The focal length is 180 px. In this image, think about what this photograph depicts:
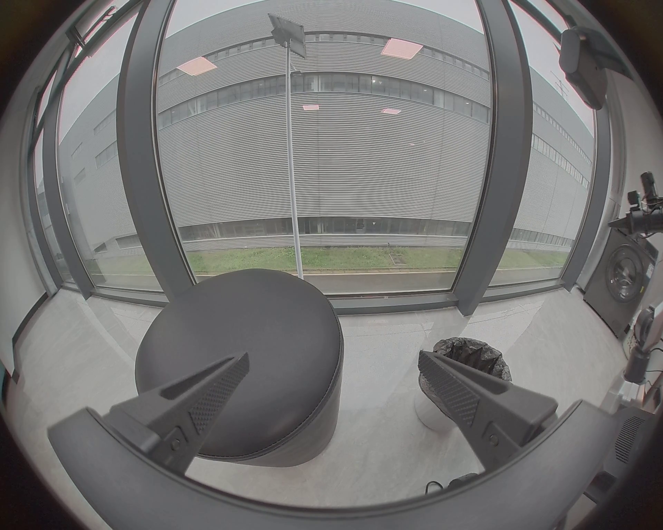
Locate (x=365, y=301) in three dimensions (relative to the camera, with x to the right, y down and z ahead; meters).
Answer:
(0.158, 0.165, 0.830)

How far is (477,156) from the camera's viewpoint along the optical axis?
535 mm

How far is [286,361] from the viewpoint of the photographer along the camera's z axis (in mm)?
177

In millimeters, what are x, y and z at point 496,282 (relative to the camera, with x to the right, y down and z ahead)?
(1053, 102, 894)

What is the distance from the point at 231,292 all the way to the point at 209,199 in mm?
533

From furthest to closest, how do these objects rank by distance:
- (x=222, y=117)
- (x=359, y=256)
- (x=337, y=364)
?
1. (x=359, y=256)
2. (x=222, y=117)
3. (x=337, y=364)

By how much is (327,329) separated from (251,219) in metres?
0.582

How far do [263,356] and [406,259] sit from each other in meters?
0.737

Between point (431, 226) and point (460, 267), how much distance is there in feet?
0.993

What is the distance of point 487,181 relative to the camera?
0.572 meters

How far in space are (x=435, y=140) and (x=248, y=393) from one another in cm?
83.5

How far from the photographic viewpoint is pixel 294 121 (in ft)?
1.572

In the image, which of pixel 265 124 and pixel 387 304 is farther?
pixel 387 304

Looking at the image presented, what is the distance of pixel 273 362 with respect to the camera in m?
0.175

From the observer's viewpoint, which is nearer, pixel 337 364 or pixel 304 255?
pixel 337 364

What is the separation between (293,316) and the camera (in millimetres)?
230

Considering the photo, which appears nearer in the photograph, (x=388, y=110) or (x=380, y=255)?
(x=388, y=110)

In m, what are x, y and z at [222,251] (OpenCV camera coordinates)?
(-0.476, -0.063, 0.699)

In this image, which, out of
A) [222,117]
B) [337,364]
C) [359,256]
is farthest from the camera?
[359,256]

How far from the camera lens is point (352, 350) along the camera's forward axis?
25.99 inches

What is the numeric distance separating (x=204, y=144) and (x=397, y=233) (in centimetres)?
81.8

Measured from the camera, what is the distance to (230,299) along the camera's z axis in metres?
0.250

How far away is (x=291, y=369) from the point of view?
17.1 centimetres
